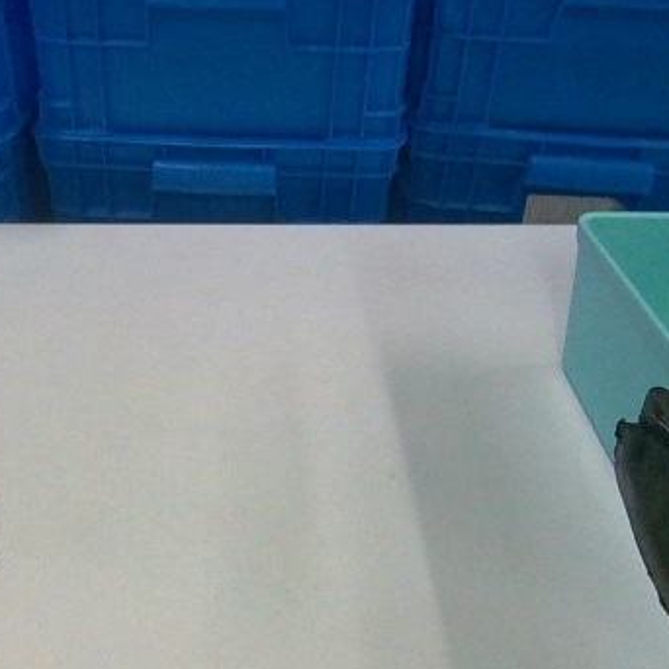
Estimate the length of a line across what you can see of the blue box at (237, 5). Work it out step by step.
Physical size: about 29.0 cm
Edge pixels: (31, 4), (411, 7)
Size in the image = sqrt((411 - 31)^2 + (7 - 4)^2) = 380 px
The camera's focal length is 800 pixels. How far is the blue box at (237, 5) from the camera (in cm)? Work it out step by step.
Distance from the camera = focal length * physical size / size in the image = 800 * 29.0 / 380 = 61.1 cm
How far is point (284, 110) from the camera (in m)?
0.64
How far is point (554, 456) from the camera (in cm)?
42.5
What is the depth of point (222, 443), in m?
0.43
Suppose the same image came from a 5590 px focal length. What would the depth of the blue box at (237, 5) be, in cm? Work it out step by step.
Distance from the camera = focal length * physical size / size in the image = 5590 * 29.0 / 380 = 426.6 cm
